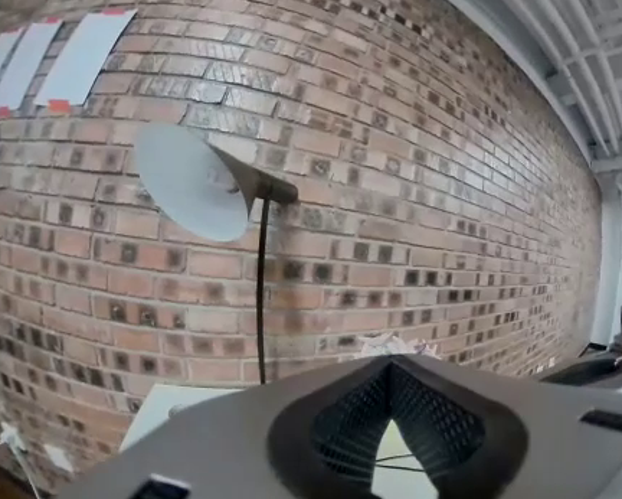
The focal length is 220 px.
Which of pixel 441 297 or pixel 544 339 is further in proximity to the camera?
pixel 544 339

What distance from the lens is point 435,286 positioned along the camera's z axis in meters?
0.574

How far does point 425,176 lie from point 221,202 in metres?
0.542

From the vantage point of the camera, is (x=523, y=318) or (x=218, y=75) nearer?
(x=218, y=75)

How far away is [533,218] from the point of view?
684 millimetres

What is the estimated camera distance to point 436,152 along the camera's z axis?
554 mm

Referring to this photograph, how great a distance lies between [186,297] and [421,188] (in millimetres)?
641

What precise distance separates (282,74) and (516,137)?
1030mm

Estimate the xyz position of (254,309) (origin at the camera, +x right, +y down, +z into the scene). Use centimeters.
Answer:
(-12.8, 12.9, 48.7)

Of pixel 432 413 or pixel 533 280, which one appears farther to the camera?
pixel 533 280

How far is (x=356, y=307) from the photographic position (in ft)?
1.736

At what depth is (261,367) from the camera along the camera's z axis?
0.423 m

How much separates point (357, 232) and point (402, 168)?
22.6cm

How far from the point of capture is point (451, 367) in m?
0.078

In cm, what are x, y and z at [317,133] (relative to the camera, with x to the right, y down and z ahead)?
(0.3, -27.3, 48.8)

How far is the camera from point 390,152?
0.526 m

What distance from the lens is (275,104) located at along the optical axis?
46.6cm

